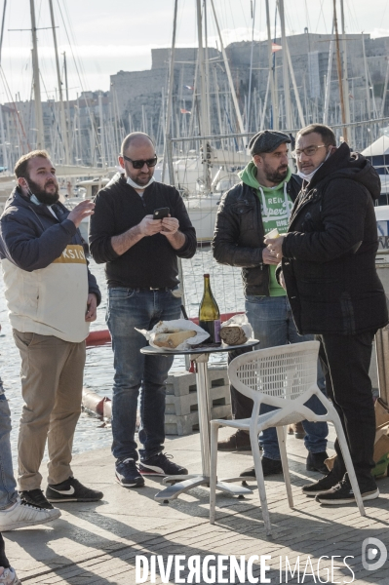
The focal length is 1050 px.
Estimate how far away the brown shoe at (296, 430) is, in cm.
785.9
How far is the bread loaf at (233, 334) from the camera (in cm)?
604.3
